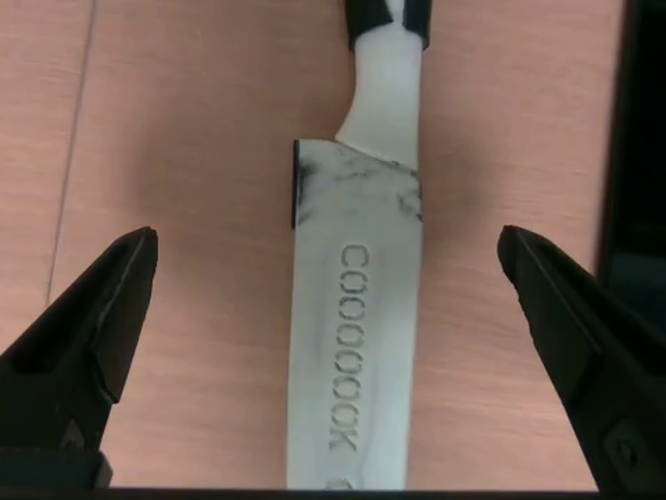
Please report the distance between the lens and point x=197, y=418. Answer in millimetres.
152mm

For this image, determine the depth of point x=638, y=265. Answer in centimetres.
16.7cm

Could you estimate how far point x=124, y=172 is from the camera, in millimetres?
151mm

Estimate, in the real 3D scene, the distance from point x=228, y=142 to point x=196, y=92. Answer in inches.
0.8in

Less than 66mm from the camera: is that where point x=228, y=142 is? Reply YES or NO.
NO

